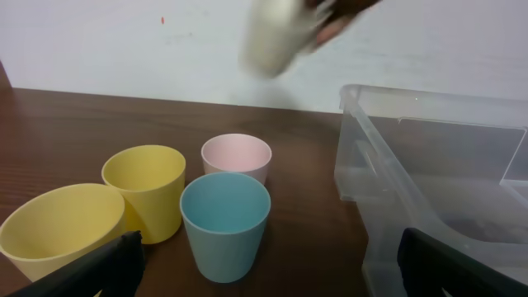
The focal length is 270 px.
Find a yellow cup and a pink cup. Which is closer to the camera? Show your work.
Yellow cup: pixel (143, 172), depth ≈ 30.9 cm
Pink cup: pixel (235, 153), depth ≈ 36.8 cm
Depths: 30.9 < 36.8
Closer: yellow cup
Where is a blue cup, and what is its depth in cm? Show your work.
Position in the image: (226, 201)
Opposite edges: (217, 173), (244, 275)
Apparent size = sqrt((244 - 217)^2 + (275 - 173)^2) = 106 px
Actual size ≈ 9.9 cm
Depth = focal length * actual size / apparent size = 270 * 9.9 / 106 = 25.2 cm
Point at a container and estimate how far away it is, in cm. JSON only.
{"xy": [431, 163], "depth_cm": 41.1}
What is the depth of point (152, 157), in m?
0.310
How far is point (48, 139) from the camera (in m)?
0.430
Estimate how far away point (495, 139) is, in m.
0.389
